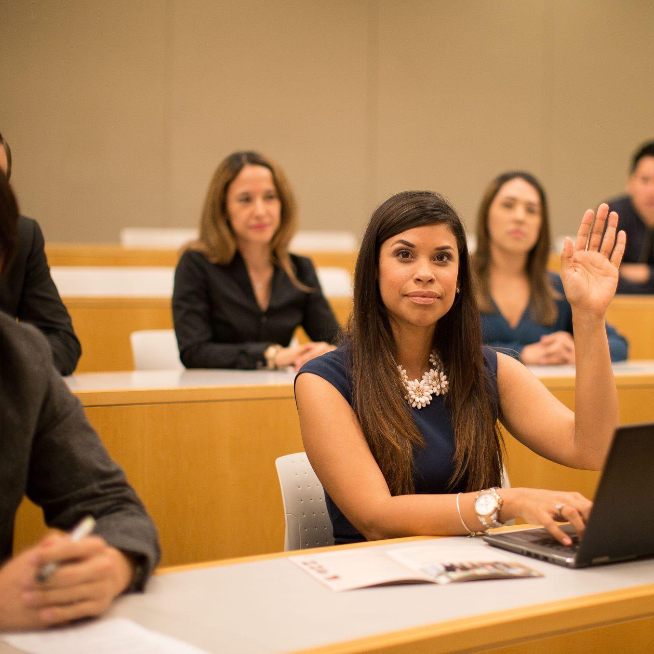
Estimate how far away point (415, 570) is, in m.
1.260
